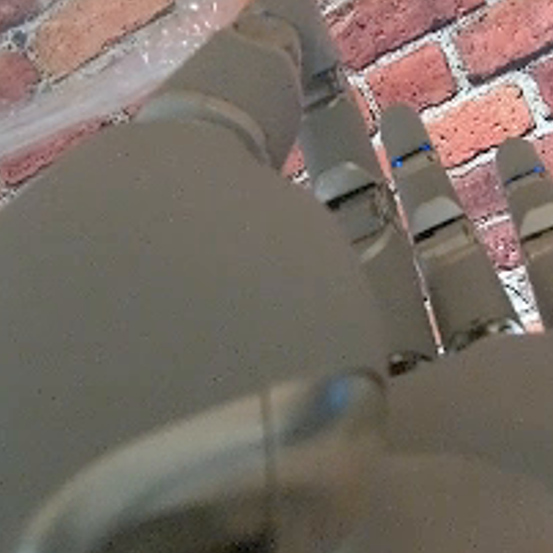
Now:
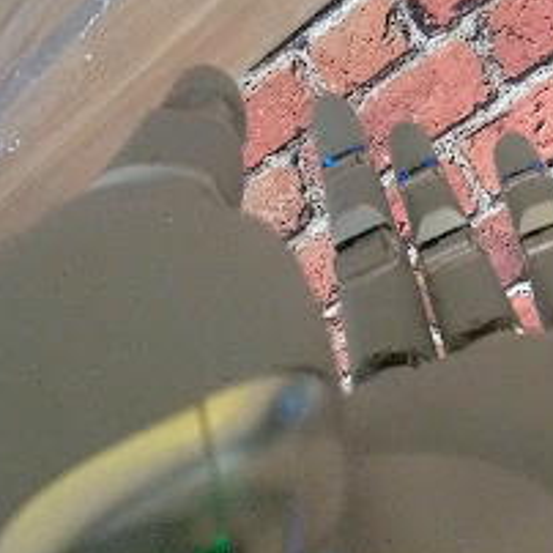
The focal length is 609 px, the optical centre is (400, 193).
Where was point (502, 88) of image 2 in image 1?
out of view
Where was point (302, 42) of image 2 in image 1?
out of view
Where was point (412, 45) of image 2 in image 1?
out of view
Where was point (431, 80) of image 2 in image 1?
out of view
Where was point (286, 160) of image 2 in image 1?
out of view
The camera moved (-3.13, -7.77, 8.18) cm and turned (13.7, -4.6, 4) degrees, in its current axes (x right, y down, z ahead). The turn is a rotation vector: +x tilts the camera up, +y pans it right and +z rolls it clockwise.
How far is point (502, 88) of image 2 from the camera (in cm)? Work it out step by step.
In image 1: out of view, so can't triangulate
Depth ~ 51.0 cm
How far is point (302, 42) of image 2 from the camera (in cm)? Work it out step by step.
In image 1: out of view, so can't triangulate
Depth ~ 54.0 cm
